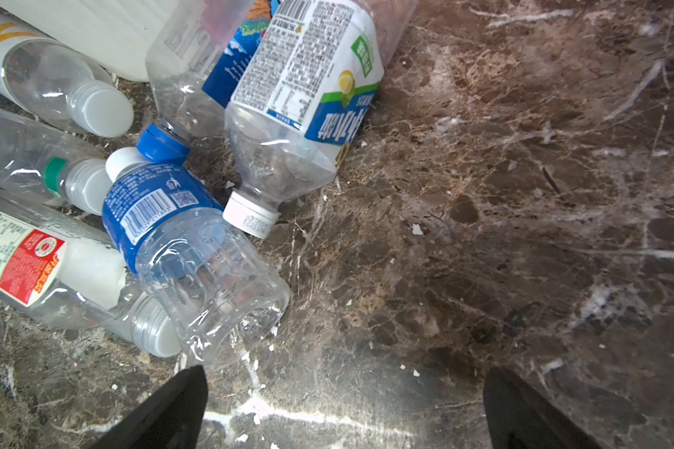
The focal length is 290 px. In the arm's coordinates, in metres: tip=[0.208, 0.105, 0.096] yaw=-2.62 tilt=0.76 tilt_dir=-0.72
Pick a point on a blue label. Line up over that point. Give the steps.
Blue label: at (156, 191)
Spot straight below the gripper: (382, 344)
Offset right in the image: about -0.123 m
Offset up in the image: about 0.085 m
Image right, in the arm's axes = (cos(yaw), sin(yaw)) = (cos(-2.62), sin(-2.62)) = (-0.867, -0.498)
Image up, in the arm's axes = (-sin(yaw), cos(yaw)) = (0.498, -0.867)
Move = offset right * image right + offset up * image up = -0.123 * (-0.867, -0.498) + 0.085 * (0.498, -0.867) = (0.149, -0.012) m
Target = tip + move = (0.208, 0.105) + (0.149, -0.012) = (0.357, 0.093) m
Length of the move = sqrt(0.149^2 + (-0.012)^2) = 0.149 m
Lined up already (within 0.02 m)? 0.149 >= 0.02, so no
